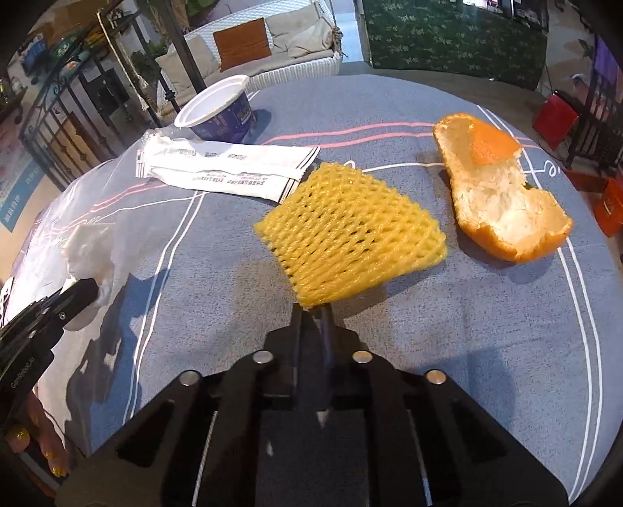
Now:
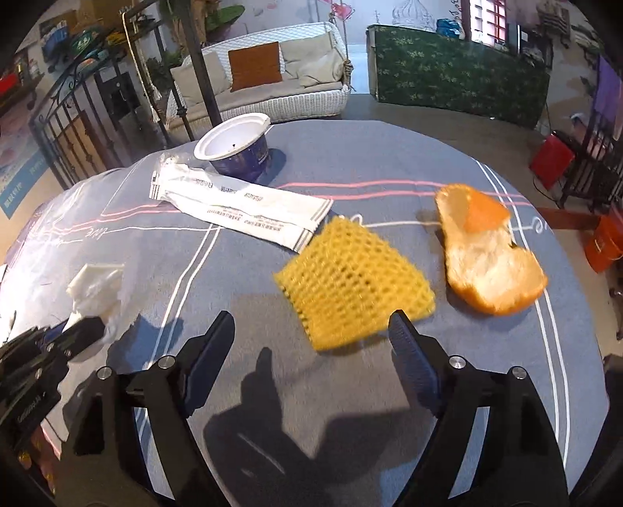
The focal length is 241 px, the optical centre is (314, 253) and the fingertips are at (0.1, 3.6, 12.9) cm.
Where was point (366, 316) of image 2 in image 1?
[365, 261]
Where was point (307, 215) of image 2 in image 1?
[292, 165]
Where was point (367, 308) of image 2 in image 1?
[365, 251]
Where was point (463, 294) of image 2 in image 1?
[477, 237]
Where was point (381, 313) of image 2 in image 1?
[382, 257]
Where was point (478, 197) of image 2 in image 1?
[482, 128]
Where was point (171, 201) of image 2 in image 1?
[157, 176]
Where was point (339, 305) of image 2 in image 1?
[330, 250]
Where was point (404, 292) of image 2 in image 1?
[408, 232]
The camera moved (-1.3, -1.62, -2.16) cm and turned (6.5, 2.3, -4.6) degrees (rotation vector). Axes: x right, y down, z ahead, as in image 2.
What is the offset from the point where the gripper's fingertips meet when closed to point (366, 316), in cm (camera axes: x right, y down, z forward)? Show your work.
In image 1: (365, 261)
Lens distortion: too large to triangulate
Depth by eye ≈ 13.7 cm
Right of the camera ≈ 3.1 cm
Down from the camera ≈ 3.8 cm
From the fingertips = (right, down, depth) - fingertips = (3.1, 3.8, 13.7) - (0.1, 3.6, 12.9) = (3.0, 0.2, 0.8) cm
Between the fingers? maybe
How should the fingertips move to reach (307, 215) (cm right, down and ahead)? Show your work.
In image 1: (292, 165)
Lens distortion: too large to triangulate
Depth by eye ≈ 20.4 cm
Right of the camera = (x - centre x) × depth / focal length = (307 - 314) × 20.4 / 241 = -0.6 cm
Down from the camera = (y - centre y) × depth / focal length = (215 - 253) × 20.4 / 241 = -3.2 cm
From the fingertips = (right, down, depth) - fingertips = (-0.6, -3.2, 20.4) - (0.1, 3.6, 12.9) = (-0.7, -6.8, 7.5) cm
Between the fingers? no
